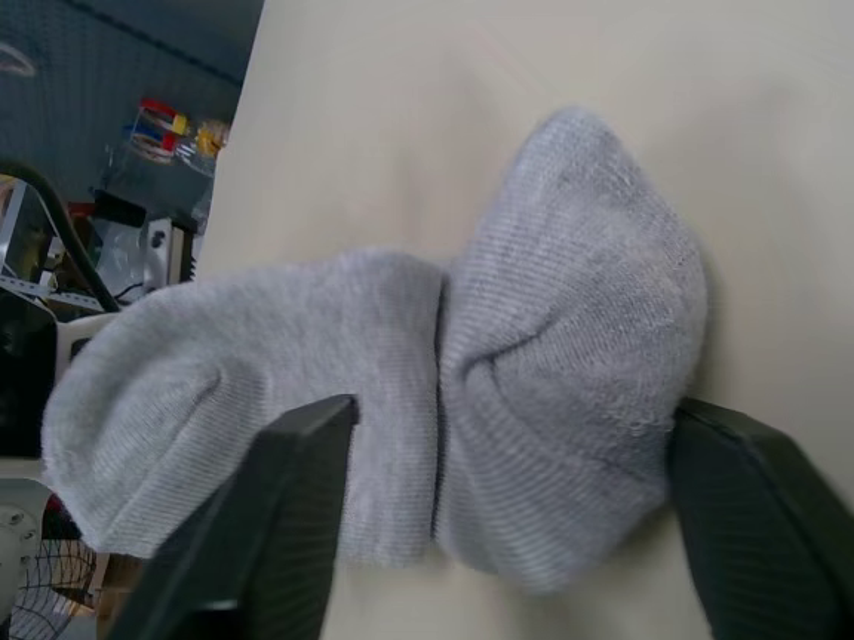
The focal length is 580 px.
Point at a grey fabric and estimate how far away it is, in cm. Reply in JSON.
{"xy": [574, 304], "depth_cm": 9.1}
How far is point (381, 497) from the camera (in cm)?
12.5
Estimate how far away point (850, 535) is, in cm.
6.3
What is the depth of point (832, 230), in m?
0.08
